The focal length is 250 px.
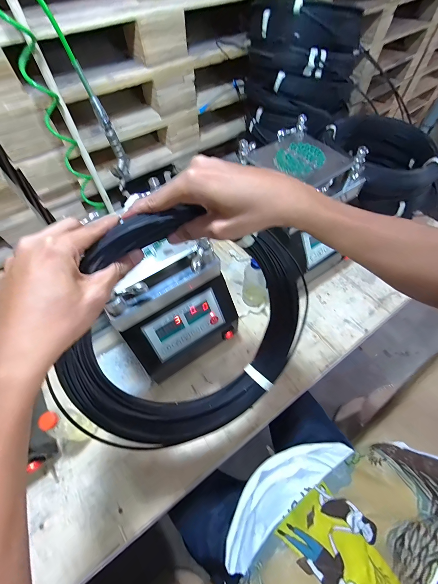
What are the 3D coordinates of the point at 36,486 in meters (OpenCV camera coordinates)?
(-0.352, 0.374, 0.487)

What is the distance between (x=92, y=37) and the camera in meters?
0.84

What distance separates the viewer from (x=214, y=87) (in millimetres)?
892

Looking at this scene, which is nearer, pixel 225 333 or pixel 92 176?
pixel 225 333

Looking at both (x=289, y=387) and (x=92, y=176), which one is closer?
(x=289, y=387)

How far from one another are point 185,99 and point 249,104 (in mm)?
208

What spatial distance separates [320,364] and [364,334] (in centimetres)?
14.4

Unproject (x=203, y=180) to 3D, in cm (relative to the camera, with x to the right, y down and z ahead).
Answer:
(-1.4, -9.6, 21.8)

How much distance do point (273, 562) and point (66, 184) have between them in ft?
3.17

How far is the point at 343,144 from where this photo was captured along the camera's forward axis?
0.74m

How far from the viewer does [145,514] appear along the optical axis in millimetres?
464

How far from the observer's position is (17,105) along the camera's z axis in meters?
0.60

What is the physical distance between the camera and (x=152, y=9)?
24.55 inches

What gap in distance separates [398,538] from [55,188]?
100.1cm

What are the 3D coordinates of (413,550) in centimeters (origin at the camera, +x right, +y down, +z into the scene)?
(15.0, 19.9, 19.5)

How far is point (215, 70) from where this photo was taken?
0.86 metres

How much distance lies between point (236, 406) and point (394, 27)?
1.97m

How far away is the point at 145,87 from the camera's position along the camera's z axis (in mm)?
772

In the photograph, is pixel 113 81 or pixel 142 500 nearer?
pixel 142 500

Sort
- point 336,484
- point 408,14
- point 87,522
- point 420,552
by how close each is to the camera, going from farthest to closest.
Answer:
point 408,14 → point 87,522 → point 336,484 → point 420,552

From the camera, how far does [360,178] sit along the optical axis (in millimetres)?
551

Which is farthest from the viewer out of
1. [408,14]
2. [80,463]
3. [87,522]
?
[408,14]

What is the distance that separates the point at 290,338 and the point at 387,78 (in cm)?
176.5
